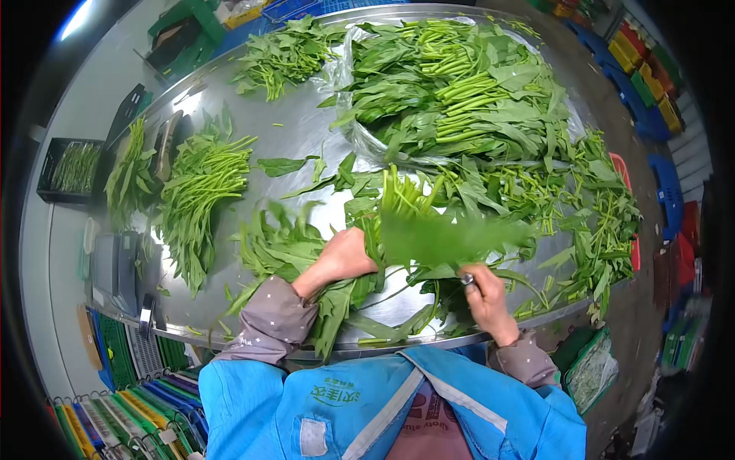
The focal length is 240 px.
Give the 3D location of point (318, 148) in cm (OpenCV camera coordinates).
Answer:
(-10.1, -20.9, 53.5)

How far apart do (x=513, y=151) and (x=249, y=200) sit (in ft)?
2.00

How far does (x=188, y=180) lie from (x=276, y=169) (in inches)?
10.23

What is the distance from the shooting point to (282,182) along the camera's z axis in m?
0.54

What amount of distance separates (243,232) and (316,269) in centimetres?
26.4

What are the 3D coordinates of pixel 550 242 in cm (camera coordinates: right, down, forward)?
(44.9, 1.6, 41.9)

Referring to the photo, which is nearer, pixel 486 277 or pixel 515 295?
pixel 486 277

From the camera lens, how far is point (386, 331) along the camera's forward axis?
0.45 metres

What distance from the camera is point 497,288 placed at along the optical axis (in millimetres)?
275

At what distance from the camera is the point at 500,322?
279 mm

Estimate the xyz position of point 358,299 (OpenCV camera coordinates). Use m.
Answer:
(-0.003, 0.096, 0.343)

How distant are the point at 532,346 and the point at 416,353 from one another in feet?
0.59

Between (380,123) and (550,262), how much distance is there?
49.4 cm

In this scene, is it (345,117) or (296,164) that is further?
(296,164)

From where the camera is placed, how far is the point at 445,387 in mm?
199

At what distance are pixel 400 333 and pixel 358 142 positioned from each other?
15.72 inches

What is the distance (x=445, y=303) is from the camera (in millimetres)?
436

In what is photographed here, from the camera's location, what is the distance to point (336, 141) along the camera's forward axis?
53.3cm

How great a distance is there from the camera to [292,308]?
0.29 meters

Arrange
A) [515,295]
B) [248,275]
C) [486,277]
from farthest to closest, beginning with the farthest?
[248,275]
[515,295]
[486,277]

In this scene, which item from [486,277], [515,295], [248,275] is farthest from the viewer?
[248,275]

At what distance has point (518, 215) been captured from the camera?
0.40 metres
